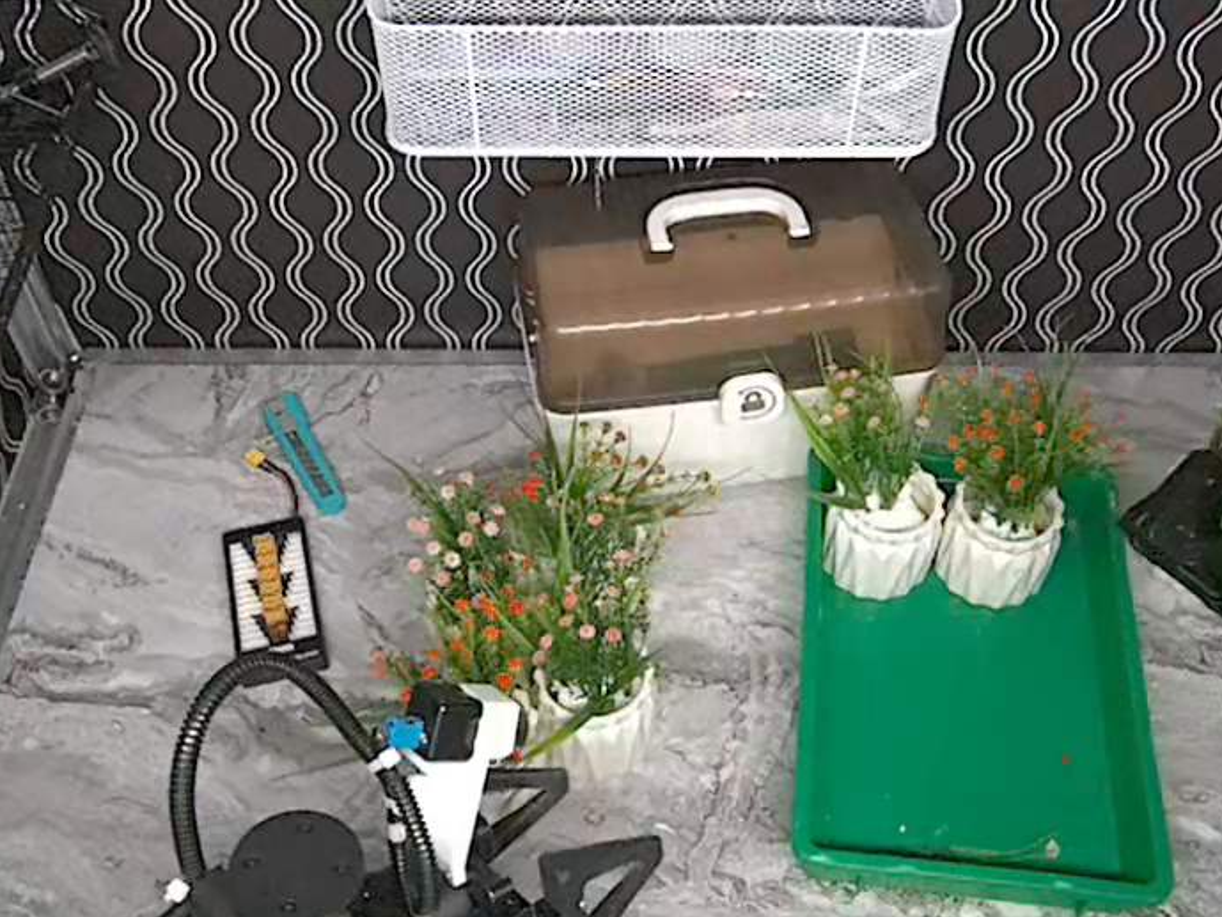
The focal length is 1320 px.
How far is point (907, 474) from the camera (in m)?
1.03
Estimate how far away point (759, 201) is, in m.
1.04
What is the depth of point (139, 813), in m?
0.94
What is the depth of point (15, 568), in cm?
109.3
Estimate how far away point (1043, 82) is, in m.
1.05
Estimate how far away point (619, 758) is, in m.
0.94
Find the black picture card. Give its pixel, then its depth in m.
(281, 628), 1.023 m
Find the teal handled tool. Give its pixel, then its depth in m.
(325, 479), 1.129 m
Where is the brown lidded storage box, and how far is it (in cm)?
(690, 307), 96.8 cm
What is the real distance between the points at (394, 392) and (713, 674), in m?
0.41
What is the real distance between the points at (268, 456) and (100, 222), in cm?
25.4
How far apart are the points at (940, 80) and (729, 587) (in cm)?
41.4
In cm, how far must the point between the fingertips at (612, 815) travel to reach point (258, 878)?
21.9
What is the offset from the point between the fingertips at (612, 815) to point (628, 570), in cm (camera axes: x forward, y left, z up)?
18.3, -1.0, 12.3
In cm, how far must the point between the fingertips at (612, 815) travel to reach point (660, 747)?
26.0
